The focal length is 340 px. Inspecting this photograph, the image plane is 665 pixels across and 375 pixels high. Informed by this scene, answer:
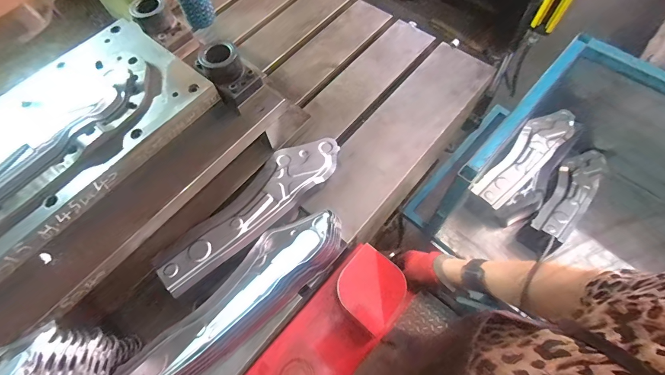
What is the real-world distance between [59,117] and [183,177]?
0.214m

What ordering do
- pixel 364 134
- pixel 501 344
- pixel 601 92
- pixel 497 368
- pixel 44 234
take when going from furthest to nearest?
pixel 601 92 → pixel 364 134 → pixel 44 234 → pixel 501 344 → pixel 497 368

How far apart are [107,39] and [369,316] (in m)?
0.732

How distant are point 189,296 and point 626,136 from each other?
4.450ft

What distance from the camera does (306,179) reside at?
71.9 centimetres

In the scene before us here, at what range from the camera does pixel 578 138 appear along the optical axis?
1.172 meters

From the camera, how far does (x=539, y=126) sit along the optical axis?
112.8cm

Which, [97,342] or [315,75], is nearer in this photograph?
[97,342]

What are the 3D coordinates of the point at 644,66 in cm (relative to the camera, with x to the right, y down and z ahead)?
(84.9, -32.9, 91.2)

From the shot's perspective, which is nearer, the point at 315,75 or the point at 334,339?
the point at 334,339

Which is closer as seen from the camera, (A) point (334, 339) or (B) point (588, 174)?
(A) point (334, 339)

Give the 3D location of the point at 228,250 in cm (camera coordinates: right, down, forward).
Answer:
(-20.4, 12.3, 65.4)

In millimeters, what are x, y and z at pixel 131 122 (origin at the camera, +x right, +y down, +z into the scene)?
(-341, -110, 570)

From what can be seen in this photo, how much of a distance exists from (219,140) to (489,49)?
2.534 metres

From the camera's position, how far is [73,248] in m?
0.562

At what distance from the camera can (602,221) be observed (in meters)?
1.174

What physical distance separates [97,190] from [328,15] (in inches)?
31.52

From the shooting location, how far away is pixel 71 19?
1.343 metres

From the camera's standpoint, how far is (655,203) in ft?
3.775

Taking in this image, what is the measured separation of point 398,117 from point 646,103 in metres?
0.752

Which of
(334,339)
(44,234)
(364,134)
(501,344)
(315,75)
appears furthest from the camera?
(315,75)

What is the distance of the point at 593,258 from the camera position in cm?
110.8

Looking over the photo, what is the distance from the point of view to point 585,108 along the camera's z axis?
1100 millimetres
